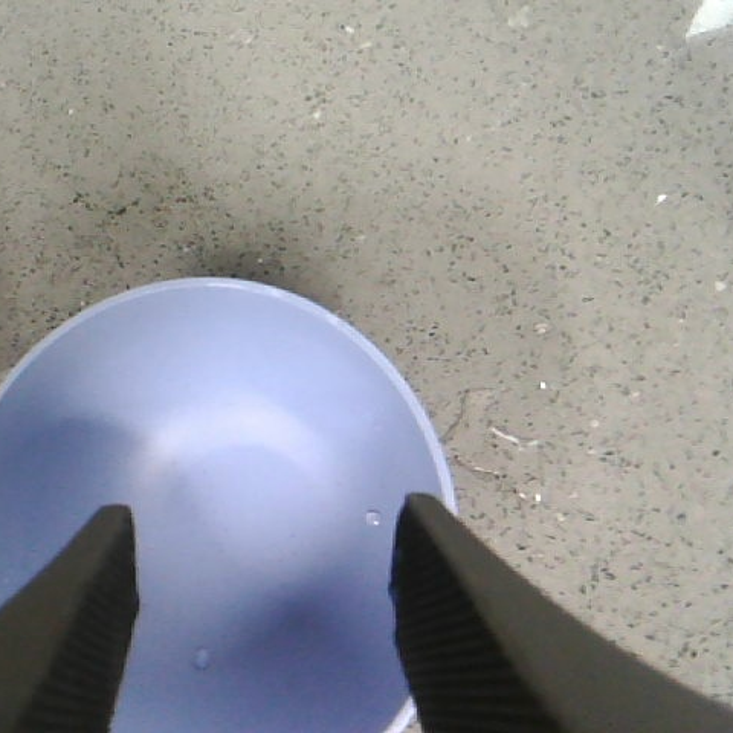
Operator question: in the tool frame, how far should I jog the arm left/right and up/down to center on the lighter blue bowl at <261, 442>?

2 mm left; 62 mm down

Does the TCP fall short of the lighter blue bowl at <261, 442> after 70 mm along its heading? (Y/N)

Y

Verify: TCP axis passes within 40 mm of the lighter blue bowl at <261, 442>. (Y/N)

N

